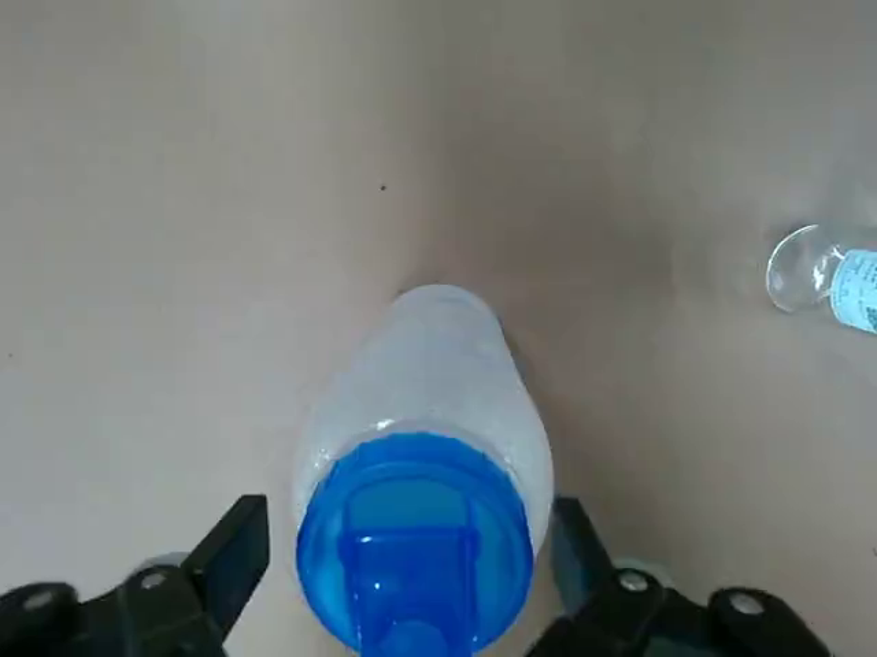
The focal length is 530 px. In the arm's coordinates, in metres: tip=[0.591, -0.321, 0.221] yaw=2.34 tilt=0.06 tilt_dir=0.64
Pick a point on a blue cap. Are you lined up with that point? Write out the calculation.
Blue cap: pixel (411, 539)
Where the gripper would land: (412, 508)
Offset right in the picture ≈ 0.002 m
Offset up in the picture ≈ 0.009 m (as if seen from straight overhead; perspective puts the point's pixel below the landing spot)
Picture right, in the arm's axes = (cos(yaw), sin(yaw)) = (cos(2.34), sin(2.34)) = (-0.696, 0.718)
Picture up, in the arm's axes = (-sin(yaw), cos(yaw)) = (-0.718, -0.696)
Move = offset right * picture right + offset up * picture up = 0.002 * (-0.696, 0.718) + 0.009 * (-0.718, -0.696) = (-0.008, -0.005) m
Target = tip + move = (0.591, -0.321) + (-0.008, -0.005) = (0.583, -0.326) m
Distance to move = sqrt((-0.008)^2 + (-0.005)^2) = 0.009 m
Lined up (within 0.02 m)? 0.009 < 0.02, so yes
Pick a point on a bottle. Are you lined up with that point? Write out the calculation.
Bottle: pixel (428, 390)
Where the gripper would land: (412, 508)
Offset right in the picture ≈ 0.004 m
Offset up in the picture ≈ 0.032 m
Picture right, in the arm's axes = (cos(yaw), sin(yaw)) = (cos(2.34), sin(2.34)) = (-0.696, 0.718)
Picture up, in the arm's axes = (-sin(yaw), cos(yaw)) = (-0.718, -0.696)
Move = offset right * picture right + offset up * picture up = 0.004 * (-0.696, 0.718) + 0.032 * (-0.718, -0.696) = (-0.026, -0.019) m
Target = tip + move = (0.591, -0.321) + (-0.026, -0.019) = (0.565, -0.340) m
Distance to move = sqrt((-0.026)^2 + (-0.019)^2) = 0.032 m
Lined up (within 0.02 m)? 0.032 >= 0.02, so no
